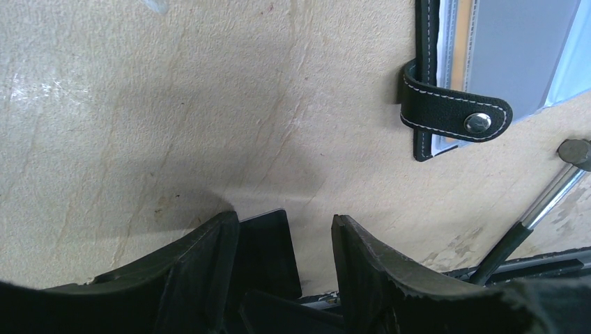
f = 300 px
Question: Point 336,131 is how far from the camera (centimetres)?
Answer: Estimated at 14.2 cm.

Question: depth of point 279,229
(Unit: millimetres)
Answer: It's 167 mm away.

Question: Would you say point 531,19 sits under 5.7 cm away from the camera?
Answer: Nope.

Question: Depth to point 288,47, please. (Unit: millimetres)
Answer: 112 mm, roughly.

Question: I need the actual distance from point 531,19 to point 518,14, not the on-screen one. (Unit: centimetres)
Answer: 0.9 cm

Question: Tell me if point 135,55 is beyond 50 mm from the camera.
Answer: Yep.

